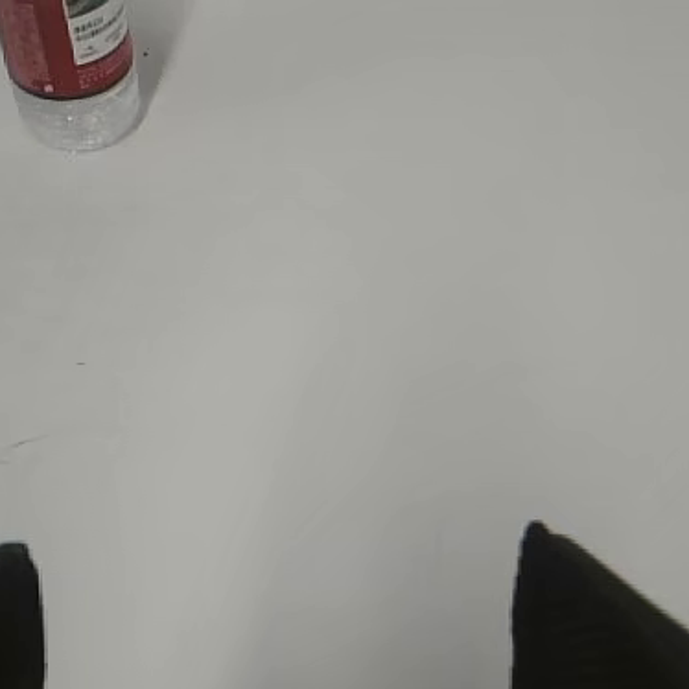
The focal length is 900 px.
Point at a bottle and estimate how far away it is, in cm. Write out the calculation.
Pixel: (72, 65)
Opposite edges: (10, 80), (134, 61)
Apparent span = √((134 - 10)² + (80 - 61)²) = 125 px
Real span ≈ 6.1 cm
Distance from the camera = focal length · real span / apparent span = 900 · 6.1 / 125 = 43.9 cm
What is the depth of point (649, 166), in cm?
48.4
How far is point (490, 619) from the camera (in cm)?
34.0
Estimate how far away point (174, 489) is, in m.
0.369
